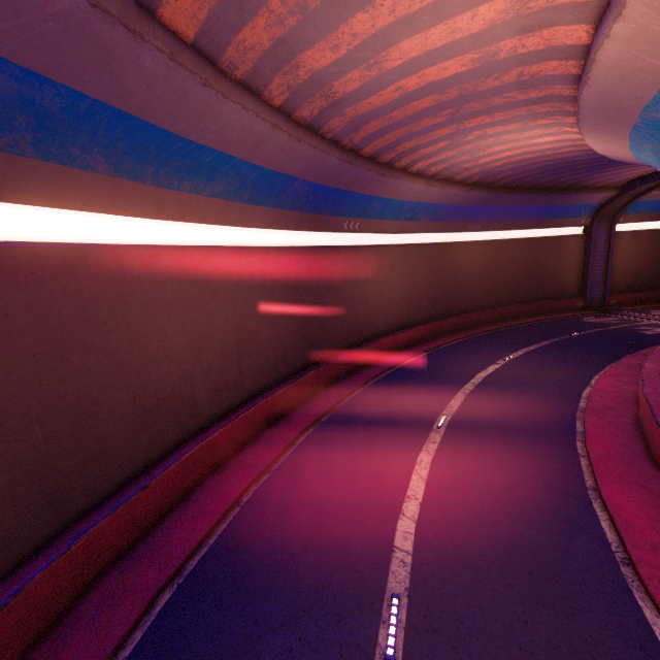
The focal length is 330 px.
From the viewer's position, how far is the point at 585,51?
816 cm

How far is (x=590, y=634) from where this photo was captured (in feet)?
19.7

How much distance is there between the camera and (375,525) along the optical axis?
8797 millimetres

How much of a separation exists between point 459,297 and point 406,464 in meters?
21.5

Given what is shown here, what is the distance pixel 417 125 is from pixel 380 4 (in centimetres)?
703

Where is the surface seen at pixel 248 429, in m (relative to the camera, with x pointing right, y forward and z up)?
(-3.26, 13.12, -3.96)

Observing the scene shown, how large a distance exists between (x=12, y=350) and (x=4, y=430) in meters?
1.57

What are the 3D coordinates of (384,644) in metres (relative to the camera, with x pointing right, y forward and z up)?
(1.00, 6.09, -5.80)

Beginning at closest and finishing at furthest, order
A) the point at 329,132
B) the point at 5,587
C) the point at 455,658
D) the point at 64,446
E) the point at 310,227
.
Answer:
the point at 455,658 → the point at 5,587 → the point at 64,446 → the point at 329,132 → the point at 310,227

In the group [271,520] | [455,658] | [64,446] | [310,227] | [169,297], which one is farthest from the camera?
[310,227]

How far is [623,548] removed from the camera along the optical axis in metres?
7.64

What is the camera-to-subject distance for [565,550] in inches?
303

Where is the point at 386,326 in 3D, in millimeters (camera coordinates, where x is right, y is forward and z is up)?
(4093, 24031, 263)

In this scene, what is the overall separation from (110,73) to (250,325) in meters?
9.10

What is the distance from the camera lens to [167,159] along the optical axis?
29.4 ft

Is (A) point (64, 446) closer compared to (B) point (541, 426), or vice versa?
(A) point (64, 446)

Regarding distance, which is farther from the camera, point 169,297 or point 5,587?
point 169,297

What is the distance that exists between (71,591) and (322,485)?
6356 millimetres

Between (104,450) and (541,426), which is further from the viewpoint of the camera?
(541,426)

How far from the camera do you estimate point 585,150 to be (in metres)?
18.2

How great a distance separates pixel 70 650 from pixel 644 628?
10.7m

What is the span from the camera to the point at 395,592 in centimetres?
701

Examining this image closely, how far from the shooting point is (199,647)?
626 centimetres
